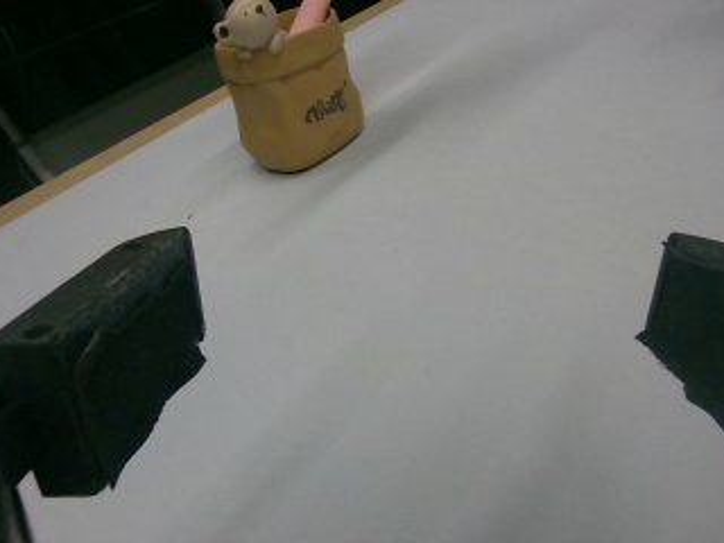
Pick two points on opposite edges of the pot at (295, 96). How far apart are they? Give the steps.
Actual size ~ 7.2 cm
Opposite edges: (232, 95), (346, 65)
Apparent size = sqrt((346 - 232)**2 + (95 - 65)**2) = 118 px
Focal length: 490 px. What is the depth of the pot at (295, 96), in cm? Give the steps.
Depth = focal length * actual size / apparent size = 490 * 7.2 / 118 = 29.9 cm
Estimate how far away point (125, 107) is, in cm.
158.6
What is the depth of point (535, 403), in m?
0.164
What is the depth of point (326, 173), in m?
0.310
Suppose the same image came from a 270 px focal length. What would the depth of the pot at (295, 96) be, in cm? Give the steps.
Depth = focal length * actual size / apparent size = 270 * 7.2 / 118 = 16.5 cm
